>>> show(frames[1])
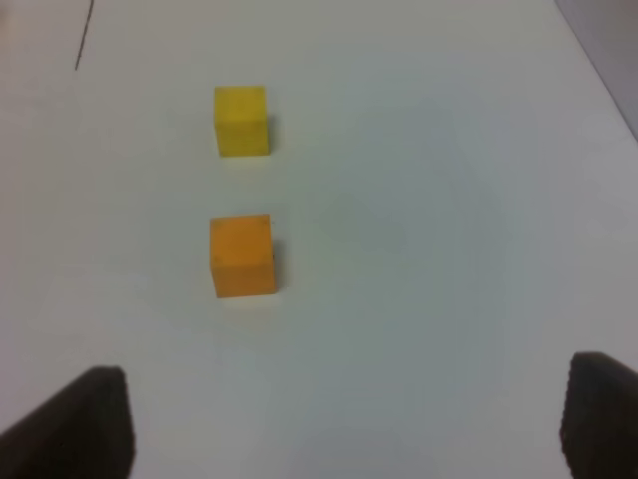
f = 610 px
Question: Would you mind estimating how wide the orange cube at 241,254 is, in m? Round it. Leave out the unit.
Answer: 0.04

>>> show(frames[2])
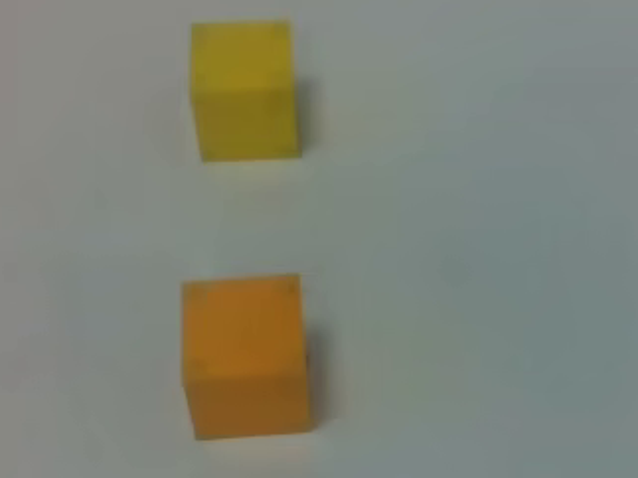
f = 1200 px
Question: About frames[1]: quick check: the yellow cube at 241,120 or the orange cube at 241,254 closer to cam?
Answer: orange cube

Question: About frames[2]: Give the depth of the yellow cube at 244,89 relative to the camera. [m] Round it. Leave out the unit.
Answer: 0.46

